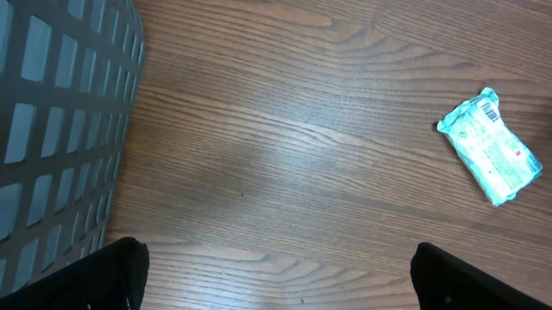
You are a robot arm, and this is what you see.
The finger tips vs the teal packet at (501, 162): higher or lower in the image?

Lower.

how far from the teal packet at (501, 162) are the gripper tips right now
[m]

Roughly 0.361 metres.

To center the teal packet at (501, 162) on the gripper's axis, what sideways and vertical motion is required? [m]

Right 0.270 metres, down 0.081 metres.

